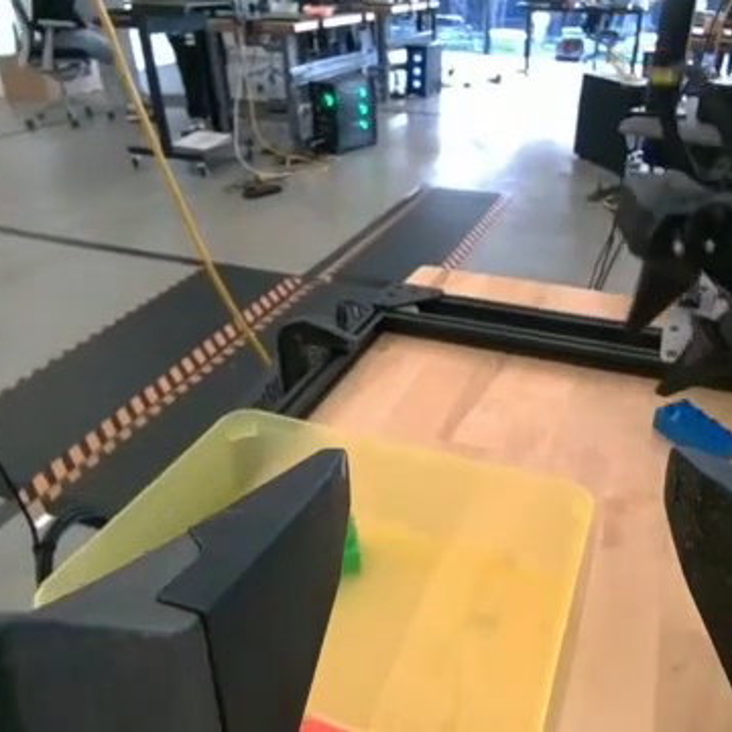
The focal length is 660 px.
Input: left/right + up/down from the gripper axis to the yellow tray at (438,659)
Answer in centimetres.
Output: Left by 1.6 cm, down by 22.0 cm
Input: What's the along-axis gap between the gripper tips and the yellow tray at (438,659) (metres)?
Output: ~0.193 m
